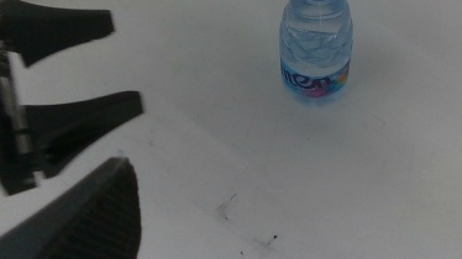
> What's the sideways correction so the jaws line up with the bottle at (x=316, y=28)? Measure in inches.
0.9 in right, roughly.
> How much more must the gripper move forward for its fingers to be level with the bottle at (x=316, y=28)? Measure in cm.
Something like 33.1 cm.
